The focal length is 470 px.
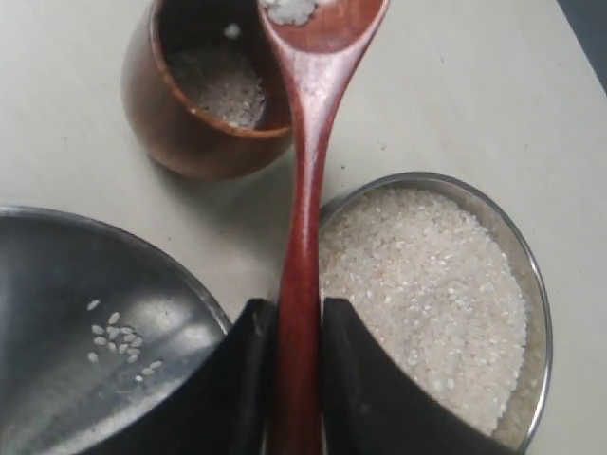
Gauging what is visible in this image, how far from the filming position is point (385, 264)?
196 mm

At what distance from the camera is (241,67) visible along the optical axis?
210 mm

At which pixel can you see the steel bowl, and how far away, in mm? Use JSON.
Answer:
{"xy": [533, 284], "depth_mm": 222}

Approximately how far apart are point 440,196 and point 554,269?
0.164 m

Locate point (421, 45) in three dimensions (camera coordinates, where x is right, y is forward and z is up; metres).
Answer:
(0.078, 0.306, 0.106)

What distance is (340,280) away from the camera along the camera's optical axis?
0.184 m

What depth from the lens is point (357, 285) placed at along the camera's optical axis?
186mm

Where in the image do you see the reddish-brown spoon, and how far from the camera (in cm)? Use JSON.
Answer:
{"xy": [305, 180], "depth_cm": 11.2}

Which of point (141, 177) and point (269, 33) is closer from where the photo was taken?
point (269, 33)

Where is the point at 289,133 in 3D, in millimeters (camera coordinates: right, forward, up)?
(-4, 163, 26)

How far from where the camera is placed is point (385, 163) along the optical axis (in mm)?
277

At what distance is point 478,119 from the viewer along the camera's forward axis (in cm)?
31.7

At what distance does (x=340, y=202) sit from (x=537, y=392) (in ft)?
0.422

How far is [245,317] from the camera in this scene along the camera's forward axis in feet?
0.339

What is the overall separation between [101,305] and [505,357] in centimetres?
18.0

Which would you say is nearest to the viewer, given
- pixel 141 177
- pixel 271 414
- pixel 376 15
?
pixel 271 414

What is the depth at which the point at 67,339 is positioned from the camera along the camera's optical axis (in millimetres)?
189

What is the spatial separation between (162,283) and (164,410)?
138 millimetres

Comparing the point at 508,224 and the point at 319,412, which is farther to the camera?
the point at 508,224
